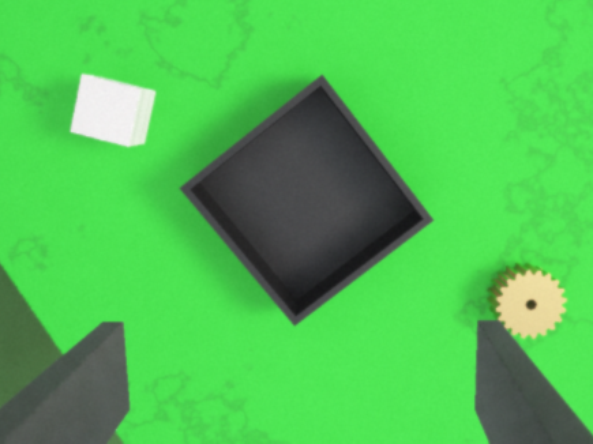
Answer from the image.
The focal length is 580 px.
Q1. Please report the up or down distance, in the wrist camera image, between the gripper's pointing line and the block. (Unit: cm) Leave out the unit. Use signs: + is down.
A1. -5.3

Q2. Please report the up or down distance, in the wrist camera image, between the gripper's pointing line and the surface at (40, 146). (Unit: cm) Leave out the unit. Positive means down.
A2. -3.0

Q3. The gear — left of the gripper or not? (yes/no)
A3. No

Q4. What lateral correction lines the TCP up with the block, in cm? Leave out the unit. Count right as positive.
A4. -12.5

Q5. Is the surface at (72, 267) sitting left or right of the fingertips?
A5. left

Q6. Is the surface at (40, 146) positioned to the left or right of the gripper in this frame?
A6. left

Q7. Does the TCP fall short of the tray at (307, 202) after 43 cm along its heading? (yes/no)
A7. No

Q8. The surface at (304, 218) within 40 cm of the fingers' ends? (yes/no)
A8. Yes

